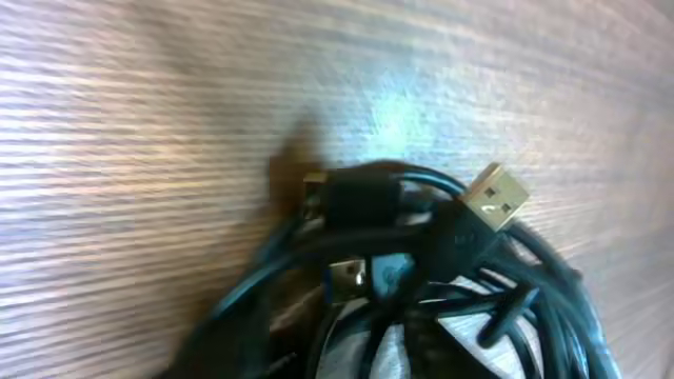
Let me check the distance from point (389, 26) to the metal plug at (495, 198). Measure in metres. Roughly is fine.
0.06 m
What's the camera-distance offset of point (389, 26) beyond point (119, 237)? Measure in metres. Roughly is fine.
0.02 m
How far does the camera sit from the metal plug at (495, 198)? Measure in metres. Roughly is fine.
0.08 m
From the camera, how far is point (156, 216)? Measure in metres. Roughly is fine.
0.08 m
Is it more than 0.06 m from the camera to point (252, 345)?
Yes
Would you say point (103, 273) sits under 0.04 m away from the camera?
No
